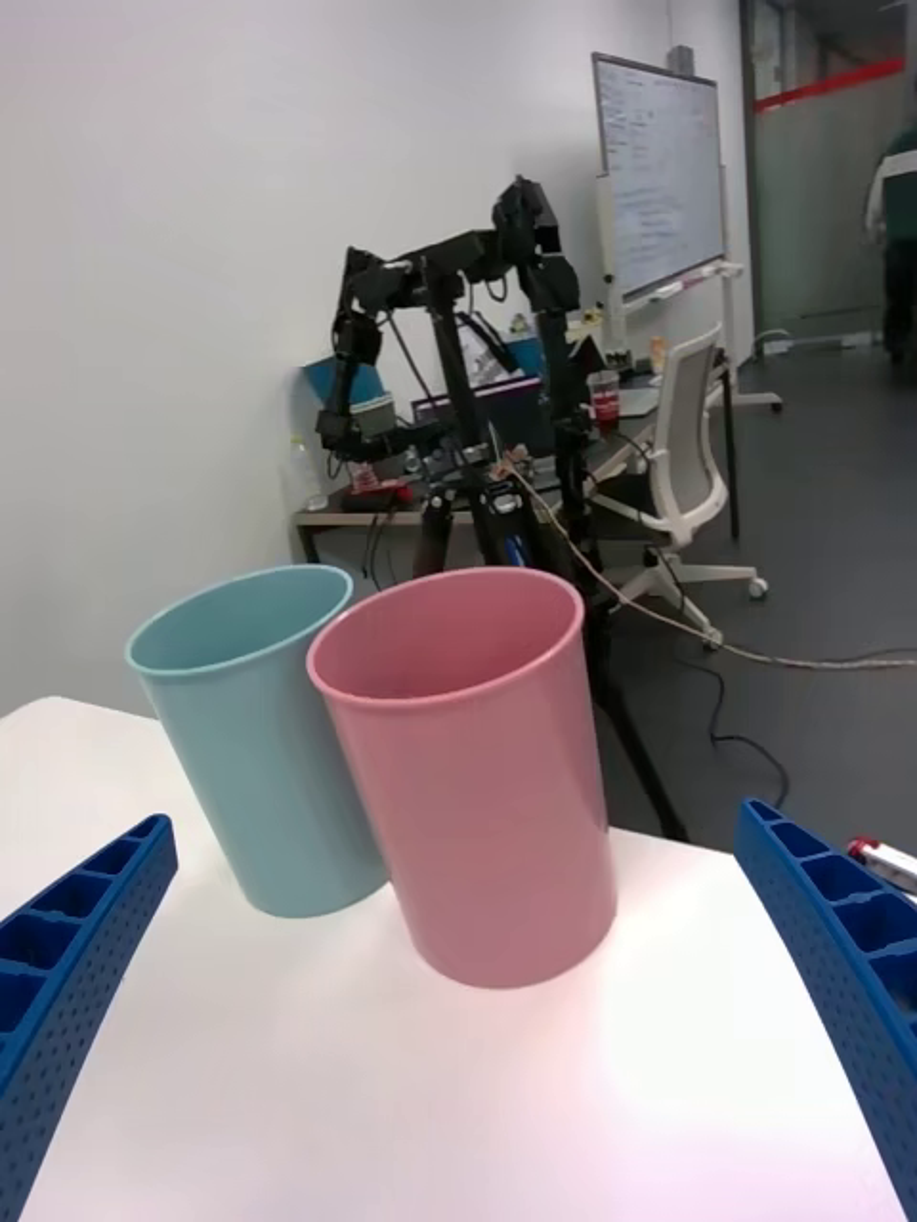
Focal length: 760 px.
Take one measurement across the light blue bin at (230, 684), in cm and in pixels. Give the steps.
Physical size ≈ 25.9 cm
Opposite edges: (235, 581), (273, 913)
Size in pixels = √((273 − 235)² + (913 − 581)²) = 334 px
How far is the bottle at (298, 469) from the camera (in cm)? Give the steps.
Physical size ≈ 18.8 cm
Opposite edges: (290, 445), (313, 510)
Size in pixels = √((313 − 290)² + (510 − 445)²) = 69 px
Distance = focal length × physical size / size in pixels = 760 × 18.8 / 69 = 207.1 cm
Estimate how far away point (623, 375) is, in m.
2.76
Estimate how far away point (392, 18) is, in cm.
228.8
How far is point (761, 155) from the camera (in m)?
5.58
